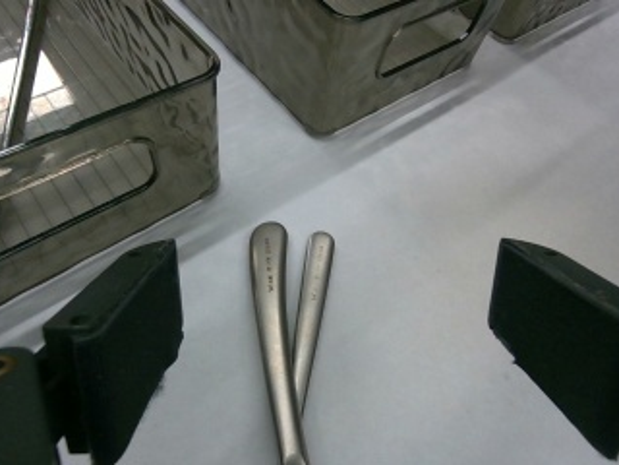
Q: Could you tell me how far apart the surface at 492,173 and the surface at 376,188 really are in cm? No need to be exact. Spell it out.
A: eight centimetres
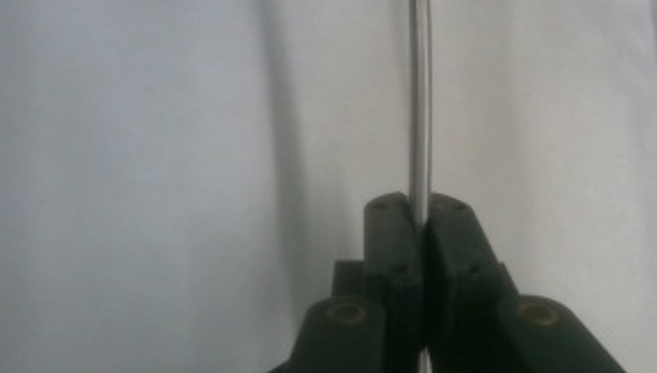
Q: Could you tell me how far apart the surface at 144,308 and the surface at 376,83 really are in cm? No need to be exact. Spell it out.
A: eight centimetres
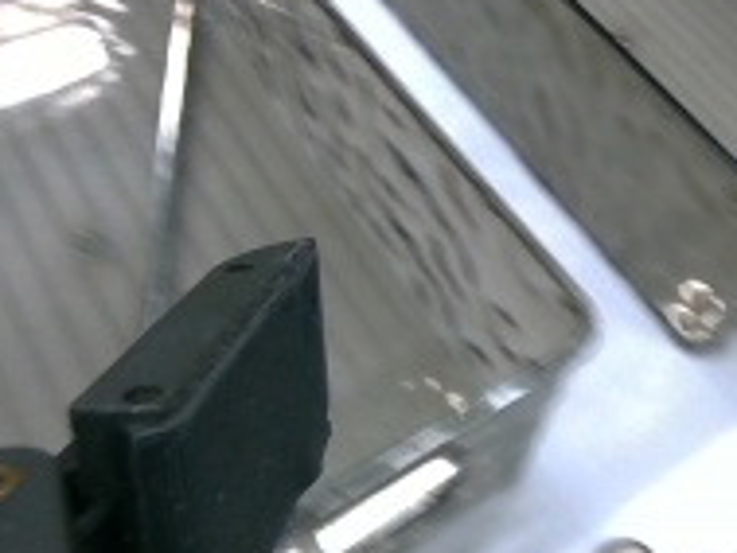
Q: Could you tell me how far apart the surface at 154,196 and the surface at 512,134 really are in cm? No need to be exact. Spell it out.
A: twelve centimetres
